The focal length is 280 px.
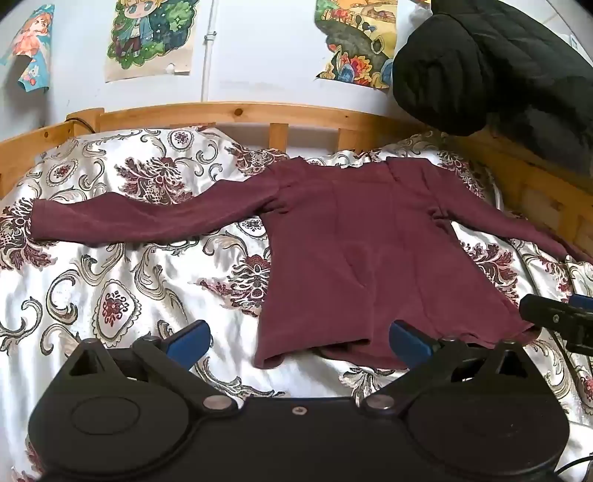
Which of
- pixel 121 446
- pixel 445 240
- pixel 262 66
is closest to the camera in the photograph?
pixel 121 446

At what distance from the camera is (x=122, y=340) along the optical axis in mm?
206

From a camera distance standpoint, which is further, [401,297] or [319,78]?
[319,78]

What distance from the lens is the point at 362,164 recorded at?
607 mm

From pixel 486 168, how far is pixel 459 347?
71.5cm

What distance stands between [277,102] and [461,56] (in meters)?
0.453

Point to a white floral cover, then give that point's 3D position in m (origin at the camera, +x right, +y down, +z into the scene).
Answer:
[122,289], at (-0.192, 0.037, 0.254)

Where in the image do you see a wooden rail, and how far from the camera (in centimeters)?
[237, 115], 60.7 centimeters

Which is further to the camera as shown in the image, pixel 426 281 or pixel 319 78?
pixel 319 78

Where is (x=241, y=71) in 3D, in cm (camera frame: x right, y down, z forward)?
(-15.4, -48.7, 60.1)

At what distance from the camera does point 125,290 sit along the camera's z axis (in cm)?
25.7

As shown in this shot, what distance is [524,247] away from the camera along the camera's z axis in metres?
0.359

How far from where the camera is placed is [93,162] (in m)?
0.350

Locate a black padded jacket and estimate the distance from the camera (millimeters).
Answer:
(489, 62), 358 millimeters

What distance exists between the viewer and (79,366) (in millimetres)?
66

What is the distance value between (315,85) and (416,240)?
519 millimetres

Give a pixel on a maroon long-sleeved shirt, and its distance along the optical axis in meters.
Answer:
(355, 241), 0.423 meters

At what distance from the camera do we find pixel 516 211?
51.2 cm

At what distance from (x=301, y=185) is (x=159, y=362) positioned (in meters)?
0.469

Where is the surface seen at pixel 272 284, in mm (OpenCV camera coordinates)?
(-32, 33, 321)

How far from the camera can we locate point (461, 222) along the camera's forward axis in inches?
18.52
